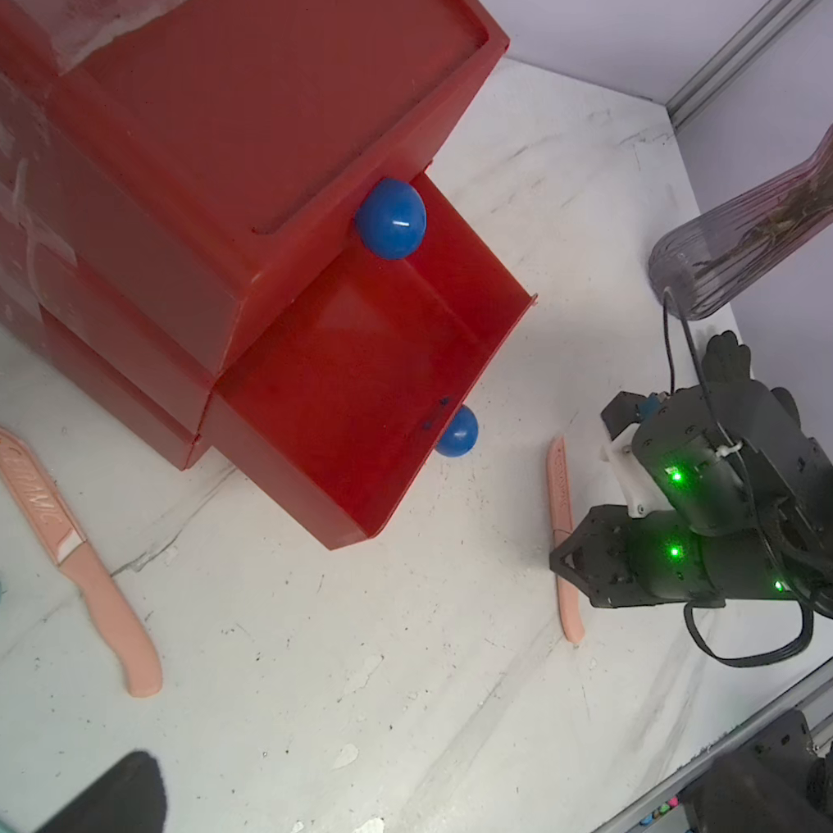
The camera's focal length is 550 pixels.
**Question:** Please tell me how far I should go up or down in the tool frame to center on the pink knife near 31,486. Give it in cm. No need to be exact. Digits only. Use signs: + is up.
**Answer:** -6

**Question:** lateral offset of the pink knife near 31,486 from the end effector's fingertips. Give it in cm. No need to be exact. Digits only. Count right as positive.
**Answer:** -23

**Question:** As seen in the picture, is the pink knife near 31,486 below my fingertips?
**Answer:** no

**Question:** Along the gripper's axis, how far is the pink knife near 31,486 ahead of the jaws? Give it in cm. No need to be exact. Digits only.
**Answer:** 21

